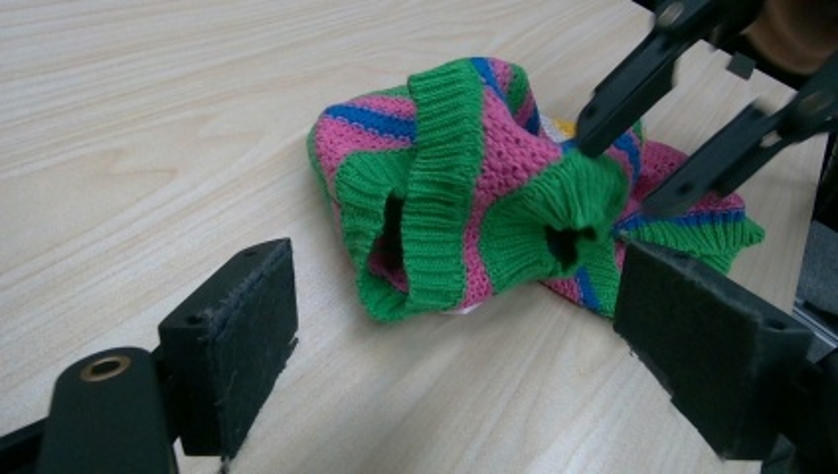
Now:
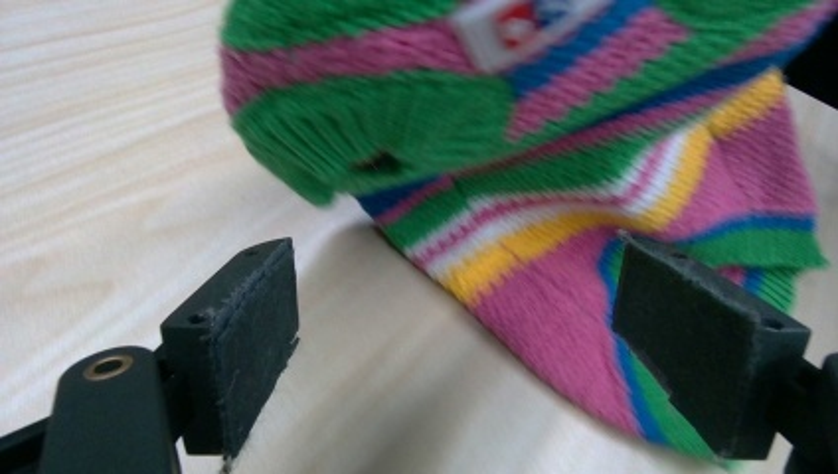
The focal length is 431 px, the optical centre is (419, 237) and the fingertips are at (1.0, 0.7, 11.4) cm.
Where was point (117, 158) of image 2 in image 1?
[175, 85]
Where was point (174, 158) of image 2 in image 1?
[220, 88]
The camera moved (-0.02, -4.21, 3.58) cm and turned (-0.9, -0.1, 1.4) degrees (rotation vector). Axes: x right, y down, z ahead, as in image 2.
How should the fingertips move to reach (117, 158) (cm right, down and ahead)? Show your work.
Same point in image 1: (175, 85)
Lens distortion: small
With the camera's turn undone = (175, 85) rotated by (0.9, 0.1, -1.4) degrees = (171, 84)
Shift in y = 84 - 158 = -74 px
Pixels from centre = 84 - 237 = -153 px
Depth = (focal length · move down - pixels from centre · move ahead) / shift = (431 · (-4.21) - (-153) · 3.58) / (-74) = (-1814.51 - (-547.74)) / (-74) = -1266.77 / (-74) = 17.1 cm
Right of the camera = (x - centre x) · depth / focal length = (117 - 419) · 17.1 / 431 = -12.0 cm
Down from the camera = (y - centre y) · depth / focal length = (158 - 237) · 17.1 / 431 = -3.1 cm
From the fingertips = (right, down, depth) - fingertips = (-12.0, -3.1, 17.1) - (1.0, 0.7, 11.4) = (-13.0, -3.8, 5.7) cm
Is that point where the fingertips would close? no
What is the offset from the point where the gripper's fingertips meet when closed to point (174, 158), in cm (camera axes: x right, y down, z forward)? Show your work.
Same point in image 1: (220, 88)
Lens distortion: small
With the camera's turn undone = (220, 88) rotated by (0.9, 0.1, -1.4) degrees = (216, 85)
Shift in y = 85 - 158 = -73 px
Pixels from centre = 85 - 237 = -152 px
Depth = (focal length · move down - pixels from centre · move ahead) / shift = (431 · (-4.21) - (-152) · 3.58) / (-73) = (-1814.51 - (-544.16)) / (-73) = -1270.35 / (-73) = 17.4 cm
Right of the camera = (x - centre x) · depth / focal length = (174 - 419) · 17.4 / 431 = -9.9 cm
Down from the camera = (y - centre y) · depth / focal length = (158 - 237) · 17.4 / 431 = -3.2 cm
From the fingertips = (right, down, depth) - fingertips = (-9.9, -3.2, 17.4) - (1.0, 0.7, 11.4) = (-10.9, -3.9, 6.0) cm
Is that point where the fingertips would close? no
